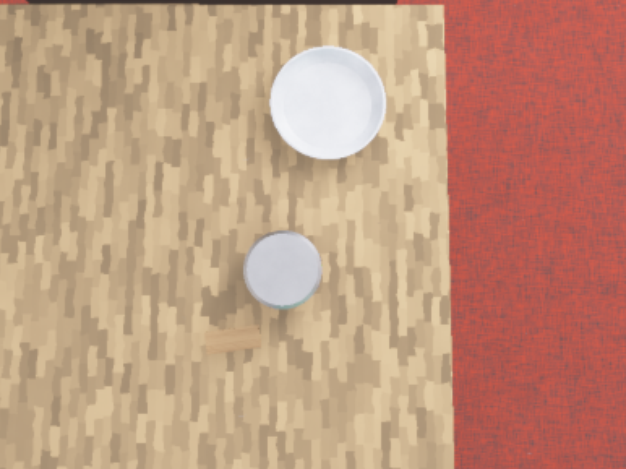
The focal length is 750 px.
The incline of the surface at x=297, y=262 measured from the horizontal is 0 degrees.
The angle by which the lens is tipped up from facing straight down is 4 degrees.
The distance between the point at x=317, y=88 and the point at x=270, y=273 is 8.7 inches.
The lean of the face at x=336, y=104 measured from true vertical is 90 degrees.
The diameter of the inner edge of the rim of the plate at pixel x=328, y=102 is 5.0 inches.
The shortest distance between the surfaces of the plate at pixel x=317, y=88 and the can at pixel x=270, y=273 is 3.5 inches.
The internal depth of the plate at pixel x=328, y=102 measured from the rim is 0.6 inches.
